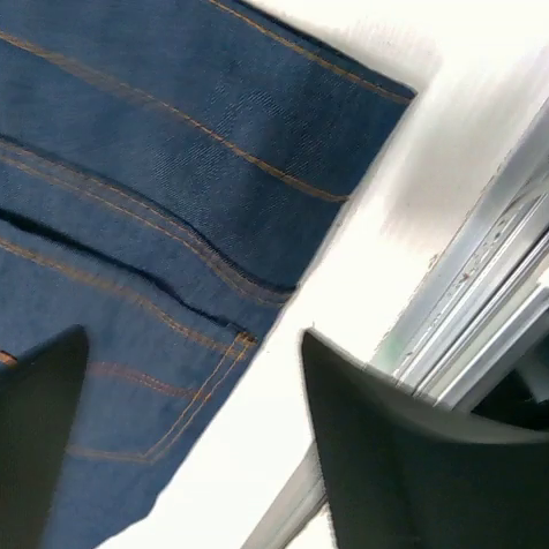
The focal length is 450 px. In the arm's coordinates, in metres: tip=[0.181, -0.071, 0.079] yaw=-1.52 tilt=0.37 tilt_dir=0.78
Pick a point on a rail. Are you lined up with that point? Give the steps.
Rail: pixel (488, 288)
Where the gripper would land: (232, 244)
Error right in the image: about 0.111 m
Error up in the image: about -0.014 m
Image right, in the arm's axes = (cos(yaw), sin(yaw)) = (cos(-1.52), sin(-1.52)) = (0.051, -0.999)
Image up, in the arm's axes = (-sin(yaw), cos(yaw)) = (0.999, 0.051)
Move = error right * image right + error up * image up = 0.111 * (0.051, -0.999) + (-0.014) * (0.999, 0.051) = (-0.008, -0.112) m
New position = tip + move = (0.181, -0.071) + (-0.008, -0.112) = (0.173, -0.183) m
Distance to move = sqrt((-0.008)^2 + (-0.112)^2) = 0.112 m
Lined up (within 0.02 m)? 0.112 >= 0.02, so no
